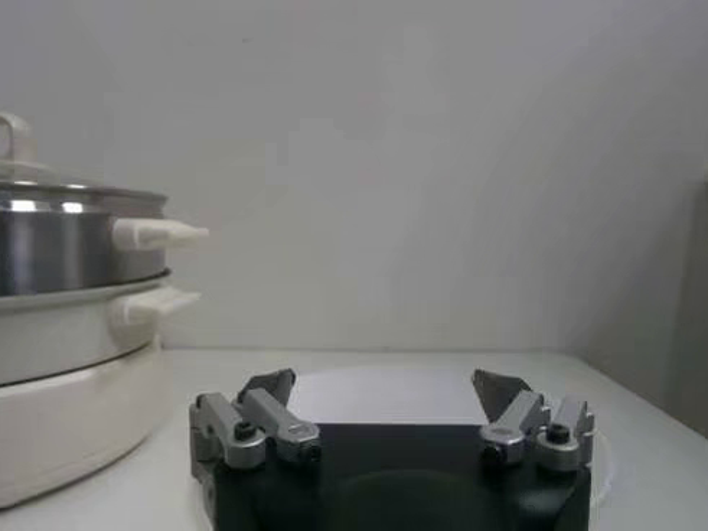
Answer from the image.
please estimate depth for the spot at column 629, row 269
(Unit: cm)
74.8
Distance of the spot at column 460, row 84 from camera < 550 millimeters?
No
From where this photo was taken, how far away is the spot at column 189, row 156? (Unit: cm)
72.0
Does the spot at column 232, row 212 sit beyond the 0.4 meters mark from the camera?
Yes
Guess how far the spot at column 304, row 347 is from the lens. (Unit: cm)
76.0
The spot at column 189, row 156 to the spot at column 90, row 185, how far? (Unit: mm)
396
